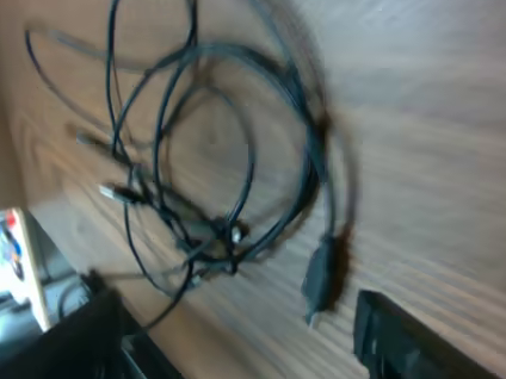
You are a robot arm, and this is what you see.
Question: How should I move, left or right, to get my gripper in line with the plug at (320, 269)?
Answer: right

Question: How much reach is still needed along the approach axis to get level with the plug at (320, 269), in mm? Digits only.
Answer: 65

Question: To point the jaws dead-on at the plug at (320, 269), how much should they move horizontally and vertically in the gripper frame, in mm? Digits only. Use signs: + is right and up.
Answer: (33, -41)

